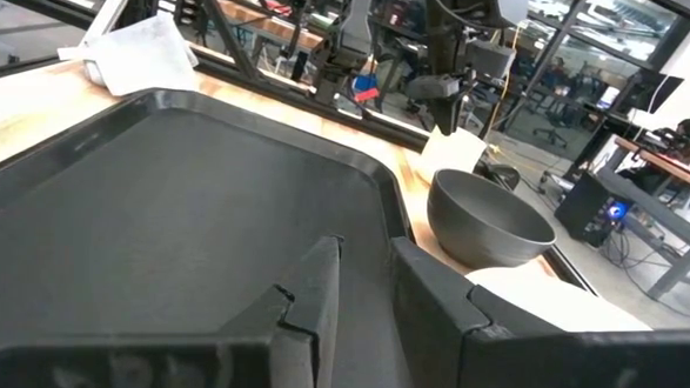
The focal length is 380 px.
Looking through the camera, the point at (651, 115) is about 12 ft away.
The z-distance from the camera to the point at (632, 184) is 11 ft.
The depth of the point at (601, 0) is 15 ft.
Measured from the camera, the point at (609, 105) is 12 ft away.
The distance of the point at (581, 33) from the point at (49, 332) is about 19 ft.
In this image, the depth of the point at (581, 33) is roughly 16 ft.
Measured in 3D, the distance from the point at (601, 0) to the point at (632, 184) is 8 ft.
